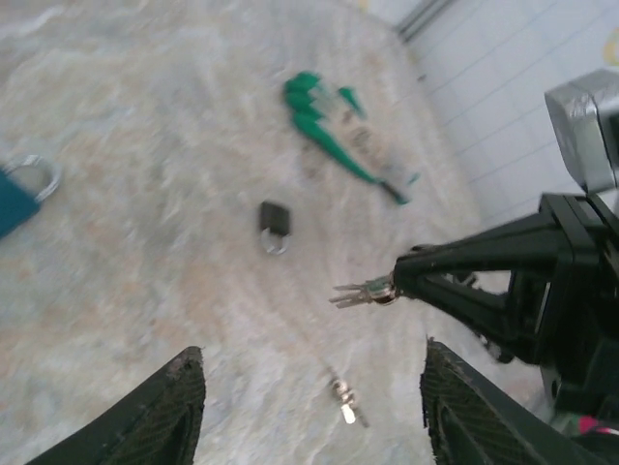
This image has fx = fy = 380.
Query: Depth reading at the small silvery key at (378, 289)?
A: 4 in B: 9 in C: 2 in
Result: B
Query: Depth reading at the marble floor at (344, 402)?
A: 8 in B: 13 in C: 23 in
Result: B
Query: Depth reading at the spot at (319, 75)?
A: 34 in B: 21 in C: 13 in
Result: B
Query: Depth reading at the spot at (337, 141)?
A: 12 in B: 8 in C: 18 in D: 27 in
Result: C
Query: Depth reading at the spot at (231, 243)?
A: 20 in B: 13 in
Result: B
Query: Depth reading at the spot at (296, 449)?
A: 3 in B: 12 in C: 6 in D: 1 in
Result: B
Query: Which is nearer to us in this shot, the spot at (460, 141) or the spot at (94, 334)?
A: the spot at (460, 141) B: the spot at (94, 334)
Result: B
